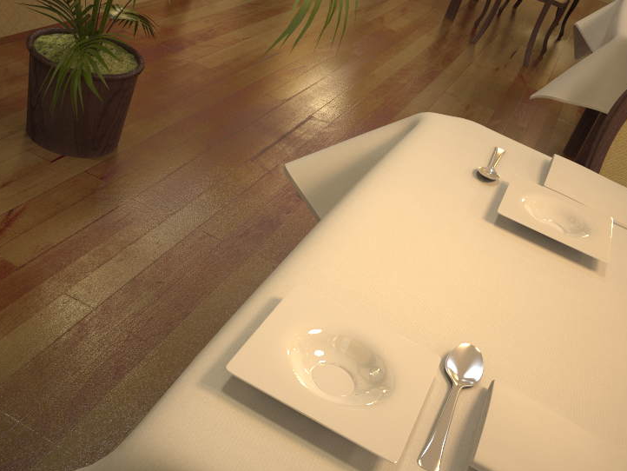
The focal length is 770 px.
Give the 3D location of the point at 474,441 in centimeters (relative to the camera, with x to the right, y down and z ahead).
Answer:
(14, 18, 69)

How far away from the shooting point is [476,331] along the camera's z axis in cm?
85

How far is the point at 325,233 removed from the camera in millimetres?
929

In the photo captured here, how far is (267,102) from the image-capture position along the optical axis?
315 centimetres

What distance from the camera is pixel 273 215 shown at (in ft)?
7.95

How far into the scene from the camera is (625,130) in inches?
63.3

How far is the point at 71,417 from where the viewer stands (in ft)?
5.04

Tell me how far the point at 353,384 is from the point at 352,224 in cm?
29

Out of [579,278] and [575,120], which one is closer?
[579,278]

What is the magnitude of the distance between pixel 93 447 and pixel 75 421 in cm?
7

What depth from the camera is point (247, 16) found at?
4.03 m

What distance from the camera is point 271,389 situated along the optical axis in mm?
644

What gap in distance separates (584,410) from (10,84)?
2.34m

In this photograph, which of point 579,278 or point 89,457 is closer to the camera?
point 579,278

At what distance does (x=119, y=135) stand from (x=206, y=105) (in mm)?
580

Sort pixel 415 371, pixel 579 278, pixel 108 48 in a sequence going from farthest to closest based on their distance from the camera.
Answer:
1. pixel 108 48
2. pixel 579 278
3. pixel 415 371

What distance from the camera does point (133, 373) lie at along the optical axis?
1687 millimetres

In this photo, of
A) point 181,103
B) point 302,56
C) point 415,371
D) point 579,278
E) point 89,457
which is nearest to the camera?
point 415,371

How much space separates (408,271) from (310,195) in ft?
1.61

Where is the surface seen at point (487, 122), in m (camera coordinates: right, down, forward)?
(0.85, -0.56, 3.77)

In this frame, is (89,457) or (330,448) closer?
(330,448)

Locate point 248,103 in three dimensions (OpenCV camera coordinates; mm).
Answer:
(-261, -531, 3081)

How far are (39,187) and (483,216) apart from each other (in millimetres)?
1472
